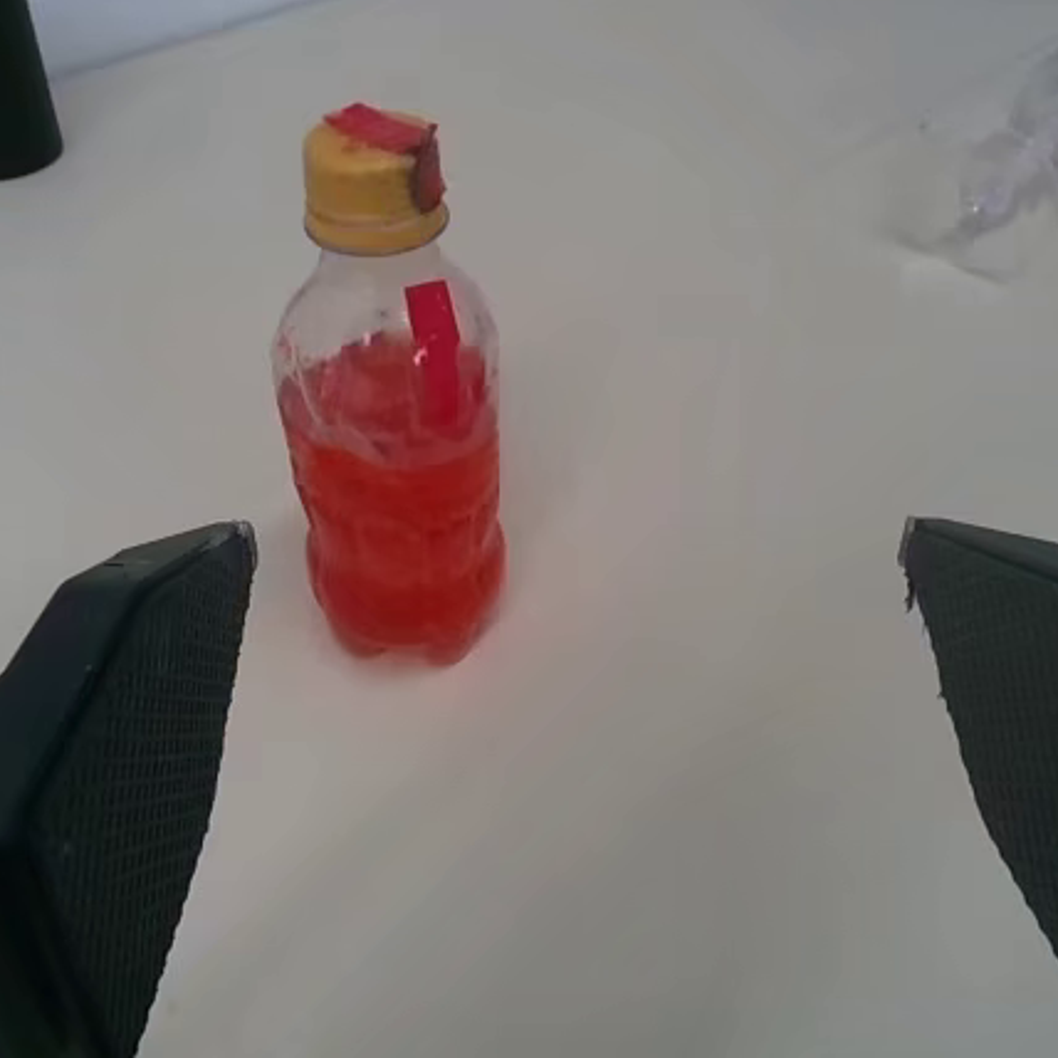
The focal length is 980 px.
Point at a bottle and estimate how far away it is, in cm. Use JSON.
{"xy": [386, 342], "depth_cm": 21.9}
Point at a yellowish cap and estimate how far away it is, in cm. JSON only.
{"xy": [364, 211], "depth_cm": 19.5}
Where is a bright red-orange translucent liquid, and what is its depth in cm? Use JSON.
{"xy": [396, 490], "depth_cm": 24.1}
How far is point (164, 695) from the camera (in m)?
0.076
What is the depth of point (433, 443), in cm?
23.6
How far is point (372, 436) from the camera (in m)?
0.229
